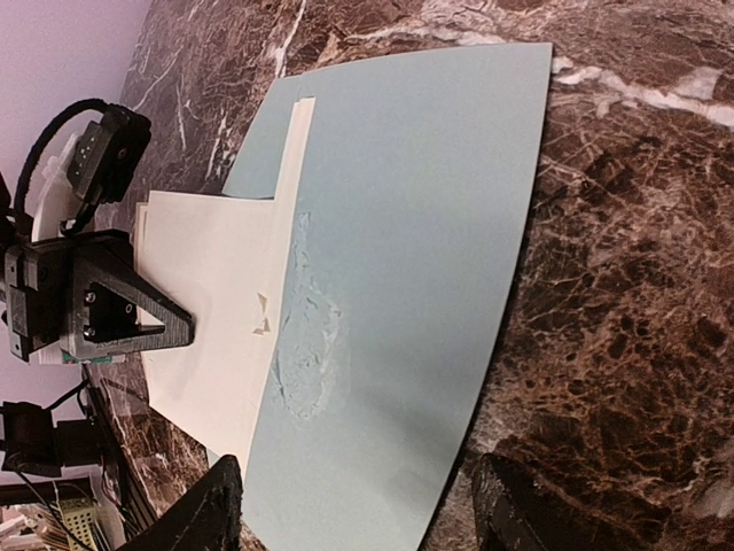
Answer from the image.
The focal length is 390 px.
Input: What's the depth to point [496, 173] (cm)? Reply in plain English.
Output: Looks like 9.8 centimetres.
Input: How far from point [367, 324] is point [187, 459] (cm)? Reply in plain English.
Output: Straight line: 18.8 centimetres.
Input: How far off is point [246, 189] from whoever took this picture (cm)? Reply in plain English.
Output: The depth is 17.8 centimetres.
